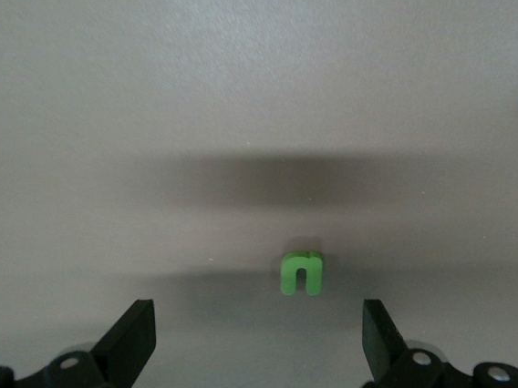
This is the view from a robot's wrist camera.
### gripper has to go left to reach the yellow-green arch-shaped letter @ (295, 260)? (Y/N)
N.

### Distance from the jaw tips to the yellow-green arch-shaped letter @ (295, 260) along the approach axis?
3.4 cm.

